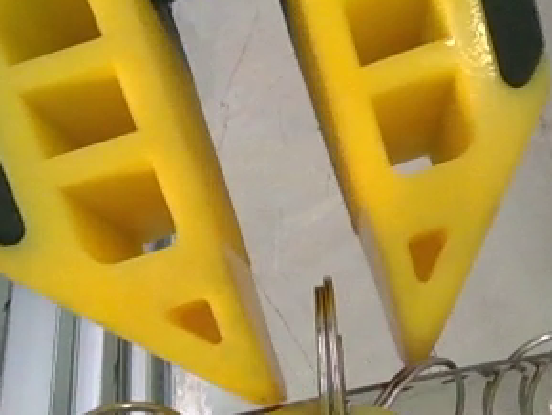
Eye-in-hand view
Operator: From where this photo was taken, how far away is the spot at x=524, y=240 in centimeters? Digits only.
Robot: 26.4
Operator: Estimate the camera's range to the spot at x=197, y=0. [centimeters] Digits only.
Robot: 35.8
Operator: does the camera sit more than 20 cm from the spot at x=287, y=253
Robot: Yes.
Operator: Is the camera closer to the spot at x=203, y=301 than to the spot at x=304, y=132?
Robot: Yes.
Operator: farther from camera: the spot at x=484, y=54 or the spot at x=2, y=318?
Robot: spot at x=2, y=318
